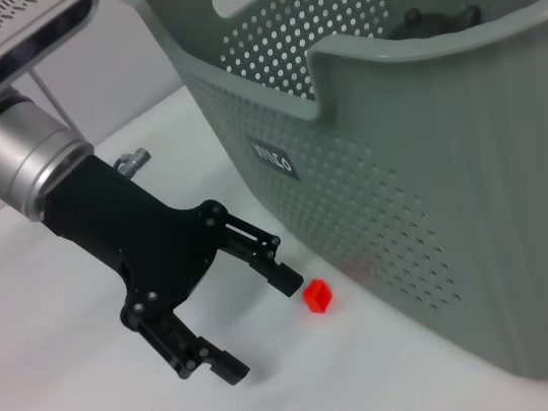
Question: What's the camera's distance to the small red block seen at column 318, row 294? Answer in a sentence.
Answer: That's 38.6cm.

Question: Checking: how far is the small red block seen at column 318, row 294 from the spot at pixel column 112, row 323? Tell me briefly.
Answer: roughly 18.3cm

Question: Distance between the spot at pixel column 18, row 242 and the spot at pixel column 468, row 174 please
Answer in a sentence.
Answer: The distance is about 55.4cm.

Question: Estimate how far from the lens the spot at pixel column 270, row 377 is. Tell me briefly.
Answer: Estimated at 37.2cm.

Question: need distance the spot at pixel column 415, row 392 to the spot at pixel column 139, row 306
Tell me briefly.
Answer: About 15.0cm apart.

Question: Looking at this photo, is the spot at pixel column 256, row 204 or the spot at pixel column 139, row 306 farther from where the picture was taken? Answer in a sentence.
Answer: The more distant is the spot at pixel column 256, row 204.

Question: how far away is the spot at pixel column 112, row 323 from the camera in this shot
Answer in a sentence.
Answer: The spot at pixel column 112, row 323 sits about 48.0cm away.

